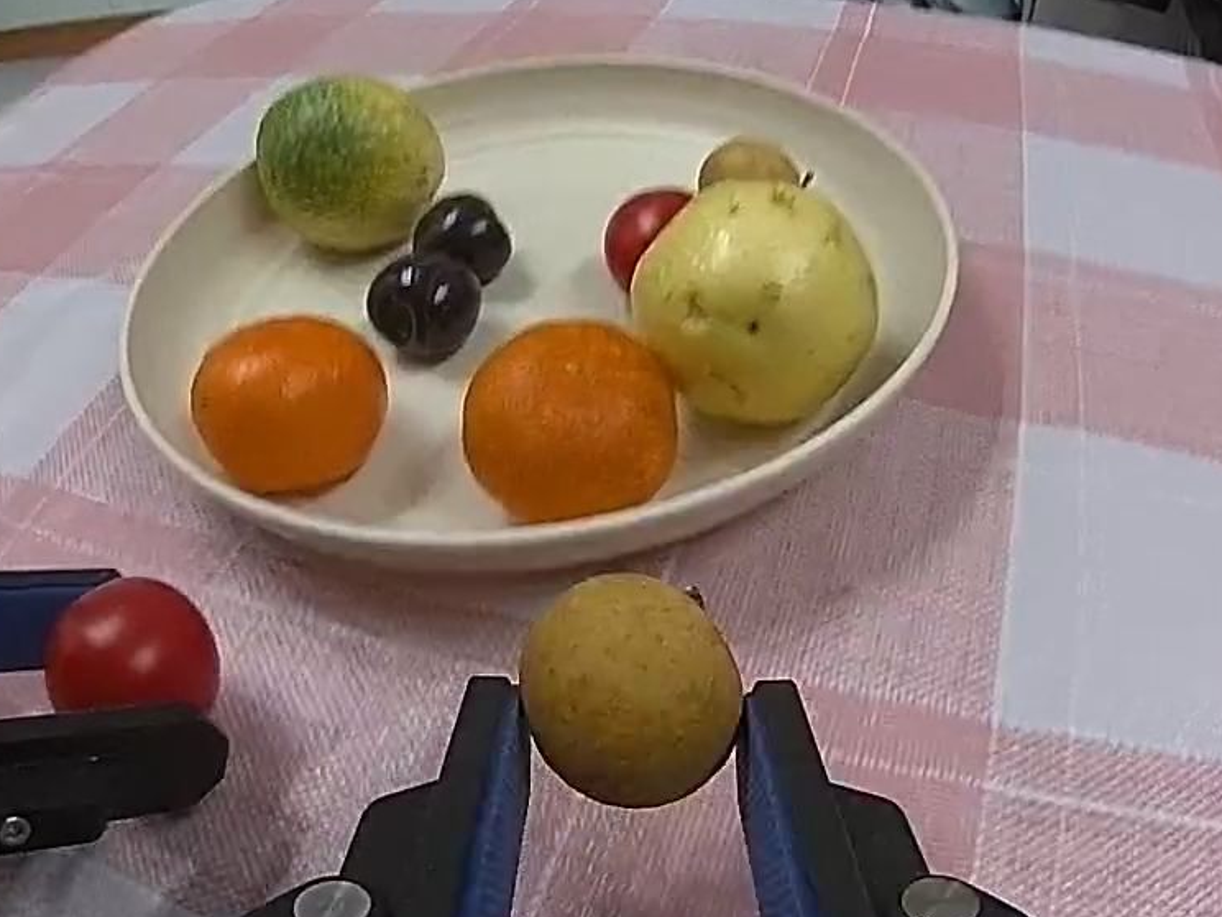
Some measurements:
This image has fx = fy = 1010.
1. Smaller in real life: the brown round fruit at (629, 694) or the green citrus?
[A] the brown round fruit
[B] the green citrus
A
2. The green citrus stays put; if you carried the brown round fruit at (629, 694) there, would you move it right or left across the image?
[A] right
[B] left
B
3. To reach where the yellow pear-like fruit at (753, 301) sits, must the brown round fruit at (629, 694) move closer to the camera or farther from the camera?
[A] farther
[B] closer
A
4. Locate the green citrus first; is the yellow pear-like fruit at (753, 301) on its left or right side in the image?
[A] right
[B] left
A
